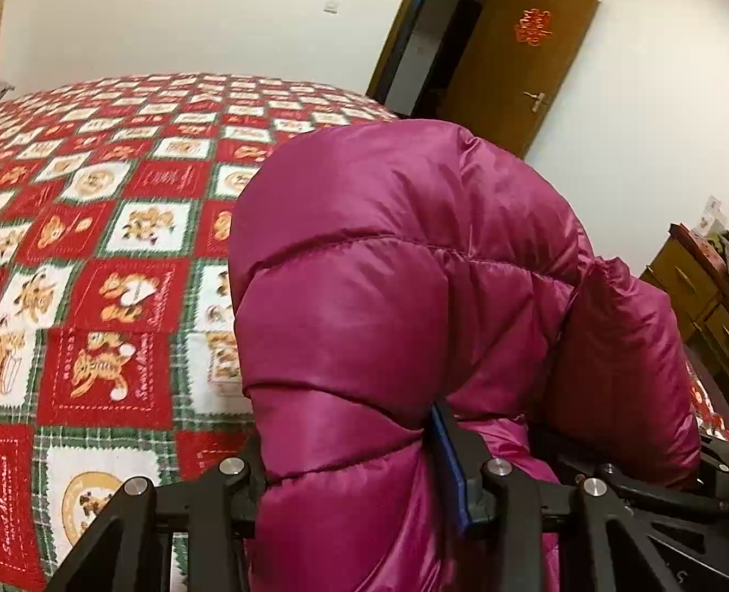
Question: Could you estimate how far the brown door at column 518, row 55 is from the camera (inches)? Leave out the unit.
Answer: 67.5

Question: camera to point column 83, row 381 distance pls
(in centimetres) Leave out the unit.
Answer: 13.2

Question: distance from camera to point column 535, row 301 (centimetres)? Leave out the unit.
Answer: 11.3

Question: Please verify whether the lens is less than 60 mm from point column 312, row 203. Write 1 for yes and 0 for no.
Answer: 0

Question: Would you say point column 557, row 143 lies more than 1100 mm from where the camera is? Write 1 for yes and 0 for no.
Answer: 1

